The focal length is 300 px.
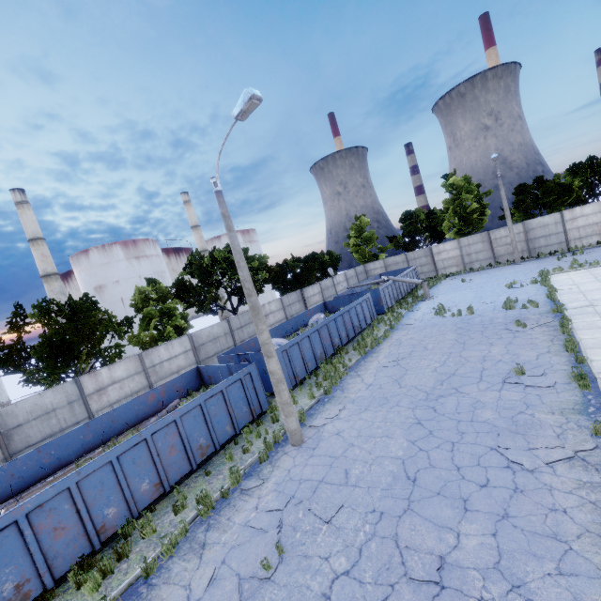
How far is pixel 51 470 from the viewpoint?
10.4 m

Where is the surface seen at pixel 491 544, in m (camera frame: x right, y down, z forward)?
(3.36, 4.29, 5.29)

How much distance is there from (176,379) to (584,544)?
14297mm

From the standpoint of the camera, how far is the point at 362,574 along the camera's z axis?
543cm

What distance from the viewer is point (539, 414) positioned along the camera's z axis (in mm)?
8086

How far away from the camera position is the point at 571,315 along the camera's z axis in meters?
13.7

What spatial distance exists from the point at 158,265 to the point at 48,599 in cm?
4763

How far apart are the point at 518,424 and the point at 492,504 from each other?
277 cm

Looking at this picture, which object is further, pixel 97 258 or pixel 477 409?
pixel 97 258

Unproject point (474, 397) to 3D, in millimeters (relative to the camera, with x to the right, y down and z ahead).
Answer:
(5625, 3138, 9703)

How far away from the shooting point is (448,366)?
12359 mm

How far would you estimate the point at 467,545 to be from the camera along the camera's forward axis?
5.39 meters

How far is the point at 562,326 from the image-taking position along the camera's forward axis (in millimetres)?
12656

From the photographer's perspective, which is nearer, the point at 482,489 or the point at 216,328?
the point at 482,489

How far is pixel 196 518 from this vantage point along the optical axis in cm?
803

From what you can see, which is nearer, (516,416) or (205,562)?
(205,562)

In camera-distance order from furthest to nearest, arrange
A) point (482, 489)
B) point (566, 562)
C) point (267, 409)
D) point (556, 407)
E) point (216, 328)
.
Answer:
1. point (216, 328)
2. point (267, 409)
3. point (556, 407)
4. point (482, 489)
5. point (566, 562)

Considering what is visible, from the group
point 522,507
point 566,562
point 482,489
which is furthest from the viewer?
point 482,489

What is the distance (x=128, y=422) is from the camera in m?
12.6

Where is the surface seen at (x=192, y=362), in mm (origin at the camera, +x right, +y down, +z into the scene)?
(-6541, 3799, 18281)

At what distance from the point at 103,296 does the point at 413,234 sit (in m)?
44.7

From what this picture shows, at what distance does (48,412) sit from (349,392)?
42.0 feet

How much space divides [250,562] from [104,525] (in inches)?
175
